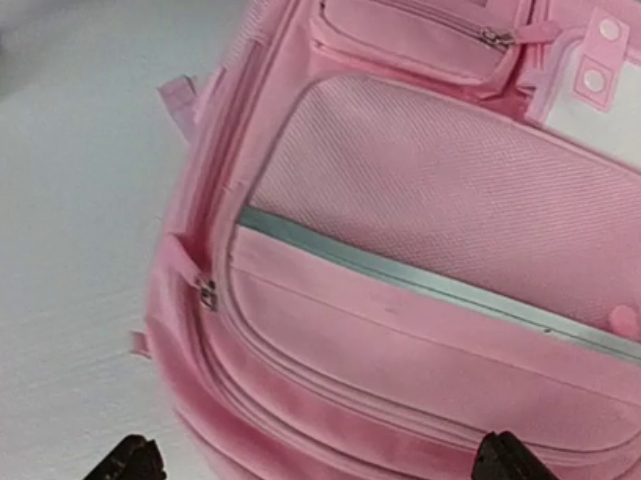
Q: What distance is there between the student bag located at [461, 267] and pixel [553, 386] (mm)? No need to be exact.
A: 67 millimetres
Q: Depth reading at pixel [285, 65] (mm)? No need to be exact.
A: 263 millimetres
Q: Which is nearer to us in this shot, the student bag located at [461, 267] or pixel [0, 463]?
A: The student bag located at [461, 267]
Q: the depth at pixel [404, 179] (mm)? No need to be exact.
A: 242 millimetres
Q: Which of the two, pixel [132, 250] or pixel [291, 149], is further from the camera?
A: Pixel [132, 250]
